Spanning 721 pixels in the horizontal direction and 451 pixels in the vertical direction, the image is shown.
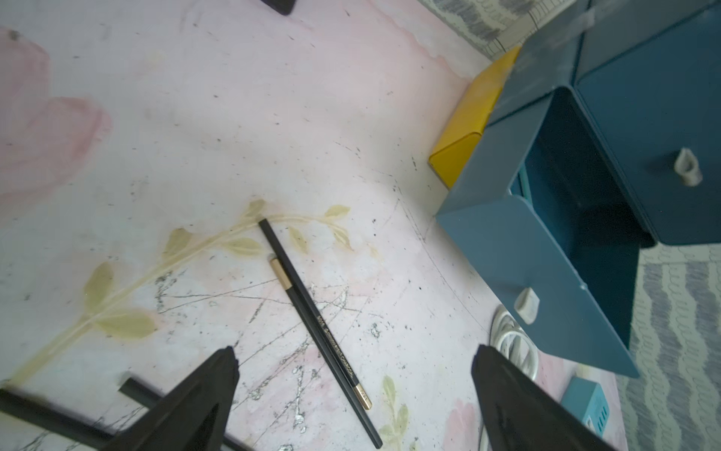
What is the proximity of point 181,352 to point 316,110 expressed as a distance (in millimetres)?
219

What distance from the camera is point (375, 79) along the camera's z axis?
0.307m

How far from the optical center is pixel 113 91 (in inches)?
6.85

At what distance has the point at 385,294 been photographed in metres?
0.255

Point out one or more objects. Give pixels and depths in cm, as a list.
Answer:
- black pencil [314,320]: 20.9 cm

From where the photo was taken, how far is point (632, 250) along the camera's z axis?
25.4 cm

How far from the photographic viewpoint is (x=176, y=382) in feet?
0.532

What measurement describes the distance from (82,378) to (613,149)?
399 mm

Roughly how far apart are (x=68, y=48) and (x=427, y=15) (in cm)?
42.2

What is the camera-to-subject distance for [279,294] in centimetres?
20.5

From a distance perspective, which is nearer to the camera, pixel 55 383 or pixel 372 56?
pixel 55 383

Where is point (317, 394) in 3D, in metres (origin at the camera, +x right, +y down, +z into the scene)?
(-0.031, 0.132, 0.205)

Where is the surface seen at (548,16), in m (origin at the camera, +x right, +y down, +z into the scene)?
(0.330, -0.325, 0.432)

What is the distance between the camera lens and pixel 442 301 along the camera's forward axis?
29.2 cm

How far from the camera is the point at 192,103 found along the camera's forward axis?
0.650 ft

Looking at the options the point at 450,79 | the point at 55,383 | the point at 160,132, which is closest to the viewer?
the point at 55,383

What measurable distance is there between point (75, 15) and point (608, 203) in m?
0.523

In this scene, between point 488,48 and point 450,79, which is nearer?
point 450,79
